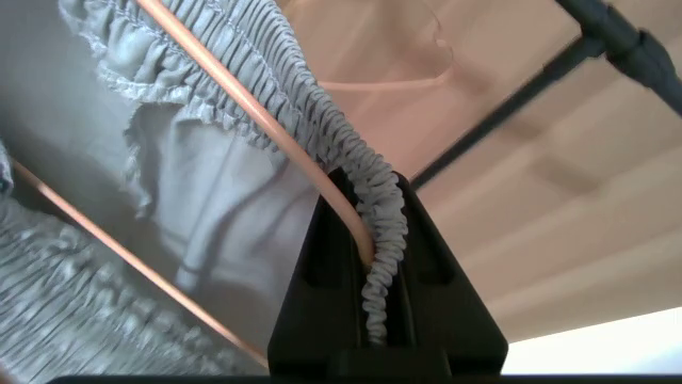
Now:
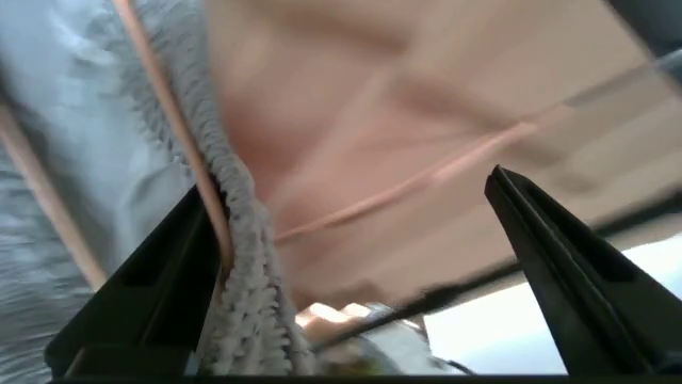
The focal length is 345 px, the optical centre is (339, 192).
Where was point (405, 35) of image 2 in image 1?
out of view
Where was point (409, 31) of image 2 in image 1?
out of view
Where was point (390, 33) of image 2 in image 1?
out of view
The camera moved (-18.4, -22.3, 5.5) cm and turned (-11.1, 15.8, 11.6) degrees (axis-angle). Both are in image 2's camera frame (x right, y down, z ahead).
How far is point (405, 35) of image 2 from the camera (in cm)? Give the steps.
In image 1: out of view, so can't triangulate
Depth ≈ 32.1 cm
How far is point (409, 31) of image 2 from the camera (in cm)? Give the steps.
In image 1: out of view, so can't triangulate
Depth ≈ 31.7 cm
